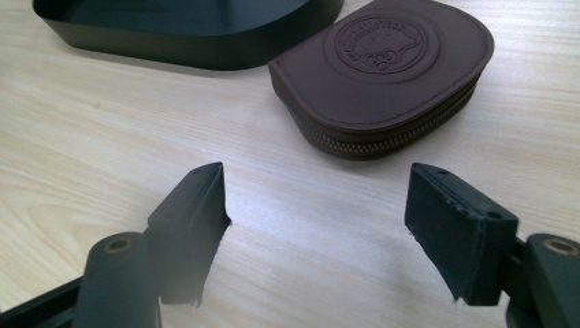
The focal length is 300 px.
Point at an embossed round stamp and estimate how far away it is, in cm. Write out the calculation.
Pixel: (380, 49)
Edge pixels: (326, 47), (438, 47)
Apparent size = 438 - 326 = 112 px
Real size ~ 5.7 cm
Depth = focal length * real size / apparent size = 300 * 5.7 / 112 = 15.3 cm
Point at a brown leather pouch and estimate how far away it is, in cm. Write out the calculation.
Pixel: (375, 79)
Edge pixels: (299, 126), (478, 21)
Apparent size = sqrt((478 - 299)**2 + (126 - 21)**2) = 208 px
Real size ~ 10.9 cm
Depth = focal length * real size / apparent size = 300 * 10.9 / 208 = 15.7 cm
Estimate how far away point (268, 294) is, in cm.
12.9
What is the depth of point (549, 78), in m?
0.157
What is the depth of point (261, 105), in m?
0.187
